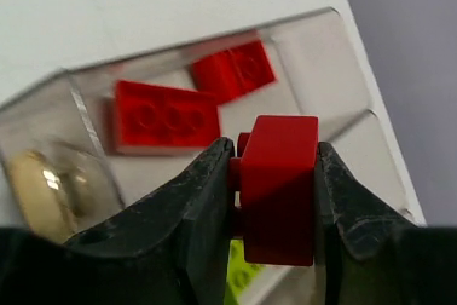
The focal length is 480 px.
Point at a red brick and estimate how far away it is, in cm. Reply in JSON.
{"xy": [278, 188], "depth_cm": 11.9}
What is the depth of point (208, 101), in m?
0.263
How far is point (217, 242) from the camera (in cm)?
10.5
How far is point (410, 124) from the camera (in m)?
0.575
